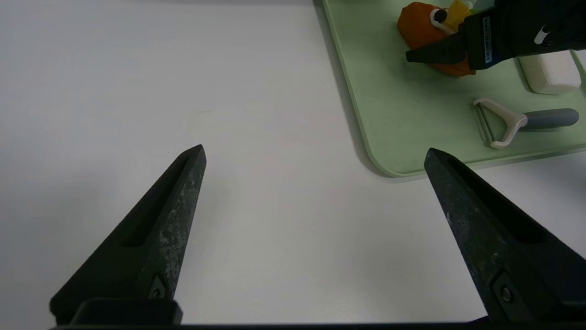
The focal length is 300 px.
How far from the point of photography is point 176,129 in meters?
0.262

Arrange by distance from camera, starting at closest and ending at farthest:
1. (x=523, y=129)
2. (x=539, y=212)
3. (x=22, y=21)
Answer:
(x=22, y=21), (x=539, y=212), (x=523, y=129)

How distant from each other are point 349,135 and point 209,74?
15.3 centimetres

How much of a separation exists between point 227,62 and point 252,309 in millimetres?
230

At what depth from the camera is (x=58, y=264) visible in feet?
0.687

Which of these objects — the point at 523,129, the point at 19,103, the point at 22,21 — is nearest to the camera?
the point at 19,103

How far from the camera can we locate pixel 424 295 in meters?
0.266

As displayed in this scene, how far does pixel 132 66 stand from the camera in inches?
10.71

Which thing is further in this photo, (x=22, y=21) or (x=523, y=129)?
(x=523, y=129)

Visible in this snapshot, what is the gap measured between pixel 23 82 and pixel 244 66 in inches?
7.40

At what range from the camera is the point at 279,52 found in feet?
1.040

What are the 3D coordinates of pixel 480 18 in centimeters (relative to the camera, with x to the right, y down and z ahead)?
(16.9, -13.4, 26.4)

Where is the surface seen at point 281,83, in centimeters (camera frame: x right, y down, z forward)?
(-1.2, -8.6, 30.4)

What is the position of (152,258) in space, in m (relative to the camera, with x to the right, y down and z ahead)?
(-0.036, 0.024, 0.076)

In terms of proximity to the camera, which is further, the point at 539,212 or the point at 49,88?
the point at 539,212

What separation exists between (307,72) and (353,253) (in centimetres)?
19.0

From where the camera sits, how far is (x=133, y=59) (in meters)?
0.275

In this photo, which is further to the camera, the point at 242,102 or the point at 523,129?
the point at 523,129

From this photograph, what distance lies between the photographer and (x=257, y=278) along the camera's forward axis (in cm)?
23.8

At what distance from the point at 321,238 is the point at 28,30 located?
0.319 meters

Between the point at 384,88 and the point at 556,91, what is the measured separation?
0.248 metres

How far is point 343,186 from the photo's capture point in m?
0.283

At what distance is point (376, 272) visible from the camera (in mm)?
263
